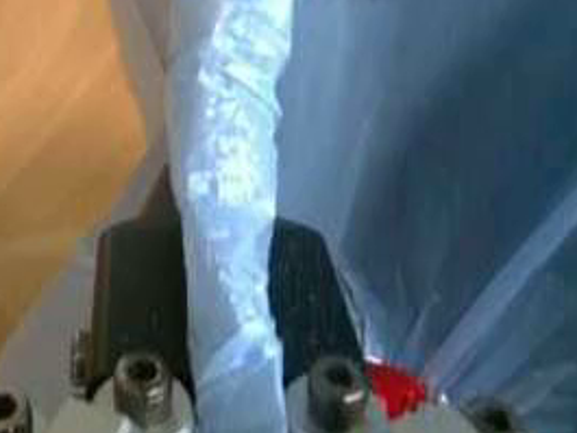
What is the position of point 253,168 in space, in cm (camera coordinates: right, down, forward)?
(-0.5, -0.5, 9.6)

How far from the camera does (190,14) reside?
97 millimetres

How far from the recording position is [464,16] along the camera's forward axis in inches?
9.13

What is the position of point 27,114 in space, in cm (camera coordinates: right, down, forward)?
(-18.7, -5.5, 48.3)

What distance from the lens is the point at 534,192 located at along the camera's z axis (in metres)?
0.27

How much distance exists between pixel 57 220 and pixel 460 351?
27.8cm

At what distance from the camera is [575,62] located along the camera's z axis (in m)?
0.24

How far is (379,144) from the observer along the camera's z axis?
0.27 meters

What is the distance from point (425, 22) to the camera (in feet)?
0.76

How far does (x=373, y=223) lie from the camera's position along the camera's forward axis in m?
0.29

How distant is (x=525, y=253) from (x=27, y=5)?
39.4cm

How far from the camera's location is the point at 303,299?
0.11 m

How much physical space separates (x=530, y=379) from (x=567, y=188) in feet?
0.20

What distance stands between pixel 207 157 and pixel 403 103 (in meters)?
0.17

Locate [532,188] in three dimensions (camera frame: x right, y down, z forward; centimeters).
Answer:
(8.1, -0.7, 26.5)

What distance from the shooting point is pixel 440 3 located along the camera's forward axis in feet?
0.75

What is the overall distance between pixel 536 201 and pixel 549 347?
4.5cm
